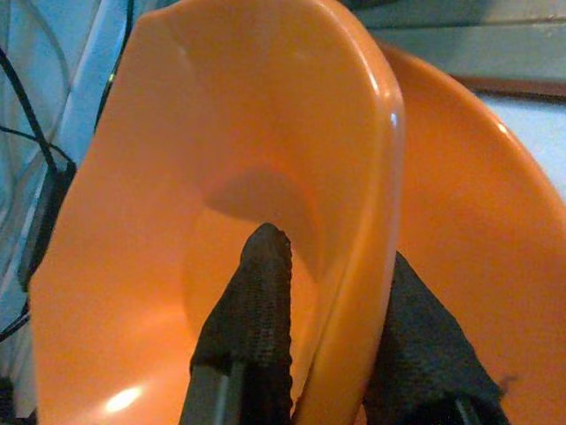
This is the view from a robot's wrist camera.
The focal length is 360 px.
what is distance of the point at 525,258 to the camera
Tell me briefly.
About 0.082 meters.
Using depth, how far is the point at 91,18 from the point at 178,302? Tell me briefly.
Looks like 0.340 meters.
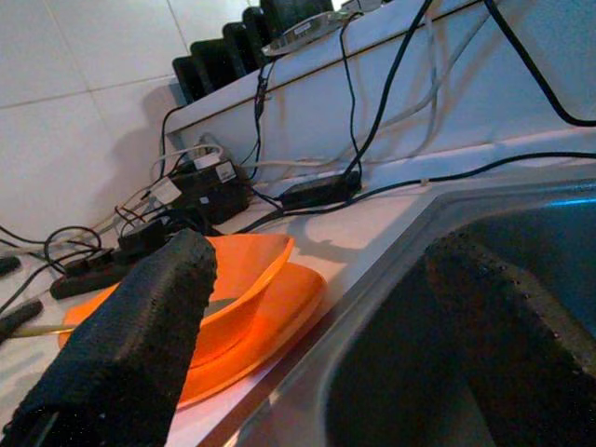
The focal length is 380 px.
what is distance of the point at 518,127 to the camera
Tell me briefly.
About 0.436 meters.
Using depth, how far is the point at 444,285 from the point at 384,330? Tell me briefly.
Looks like 0.221 meters.
